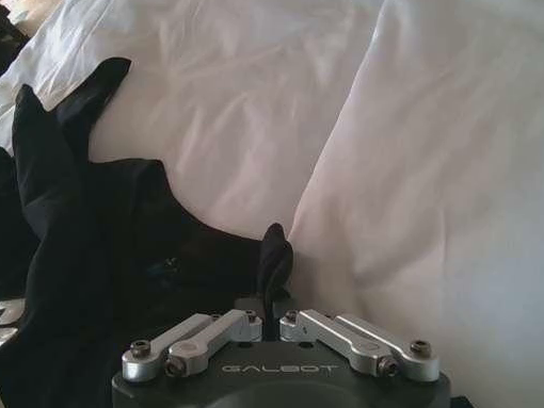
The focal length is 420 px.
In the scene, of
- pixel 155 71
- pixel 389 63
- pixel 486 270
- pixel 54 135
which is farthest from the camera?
pixel 155 71

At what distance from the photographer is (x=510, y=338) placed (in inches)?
6.60

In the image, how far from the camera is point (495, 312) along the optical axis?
17.5 centimetres

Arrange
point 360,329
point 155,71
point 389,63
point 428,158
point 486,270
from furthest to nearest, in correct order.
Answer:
1. point 155,71
2. point 389,63
3. point 428,158
4. point 486,270
5. point 360,329

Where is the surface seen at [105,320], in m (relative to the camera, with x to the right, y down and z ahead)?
(-0.105, 0.073, 0.255)

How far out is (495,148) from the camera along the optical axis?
217mm

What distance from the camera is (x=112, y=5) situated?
554mm

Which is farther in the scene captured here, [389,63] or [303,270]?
[389,63]

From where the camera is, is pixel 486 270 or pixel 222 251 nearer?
pixel 486 270

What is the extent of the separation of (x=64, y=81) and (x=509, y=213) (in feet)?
1.720

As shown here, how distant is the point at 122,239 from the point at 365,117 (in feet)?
0.625

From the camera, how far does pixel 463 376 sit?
17.3cm

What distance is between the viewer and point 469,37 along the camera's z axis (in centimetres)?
27.0

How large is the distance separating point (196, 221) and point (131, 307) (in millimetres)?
73

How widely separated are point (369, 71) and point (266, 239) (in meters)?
0.145

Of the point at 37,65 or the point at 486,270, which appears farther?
the point at 37,65

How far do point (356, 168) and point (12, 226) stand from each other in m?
0.293

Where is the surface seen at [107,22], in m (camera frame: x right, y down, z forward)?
(-0.216, -0.238, 0.537)

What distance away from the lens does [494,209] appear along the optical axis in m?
0.199

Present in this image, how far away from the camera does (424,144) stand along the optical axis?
24.1 centimetres

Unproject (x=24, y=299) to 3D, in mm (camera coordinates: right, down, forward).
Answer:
(-169, 66, 273)

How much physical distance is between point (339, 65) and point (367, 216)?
139 mm

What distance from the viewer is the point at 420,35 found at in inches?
11.50
